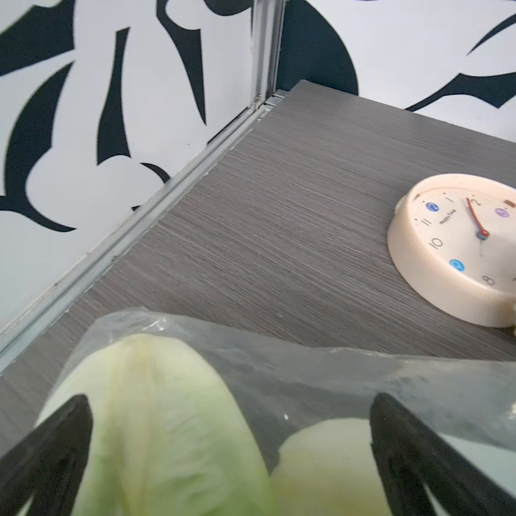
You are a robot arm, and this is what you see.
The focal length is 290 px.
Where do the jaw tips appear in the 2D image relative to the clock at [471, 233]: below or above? below
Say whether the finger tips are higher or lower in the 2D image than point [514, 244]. lower
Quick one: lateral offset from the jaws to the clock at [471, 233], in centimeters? 19.3 centimeters to the right
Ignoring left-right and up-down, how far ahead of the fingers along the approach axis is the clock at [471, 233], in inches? around 5.7 inches
